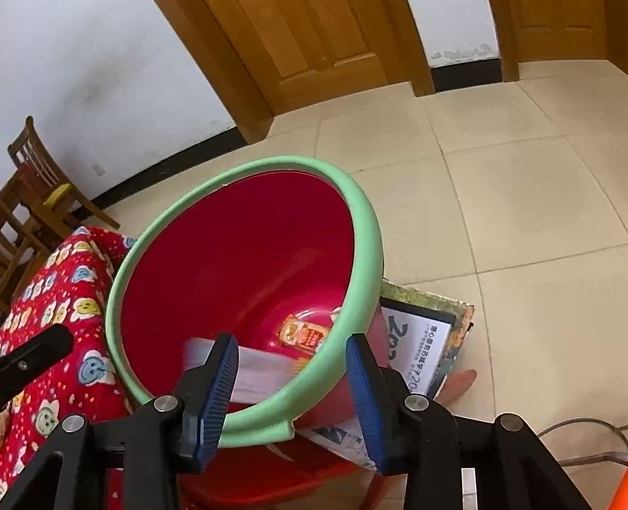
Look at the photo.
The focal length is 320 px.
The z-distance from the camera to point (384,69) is 1.42 meters.
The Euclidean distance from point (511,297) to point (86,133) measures 2.29 meters.
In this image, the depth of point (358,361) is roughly 0.10 meters.
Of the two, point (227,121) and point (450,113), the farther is point (227,121).
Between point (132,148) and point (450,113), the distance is 1.76 meters.
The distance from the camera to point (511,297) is 0.64 meters.
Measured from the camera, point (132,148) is 1.70 meters away.
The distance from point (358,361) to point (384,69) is 1.67 meters.
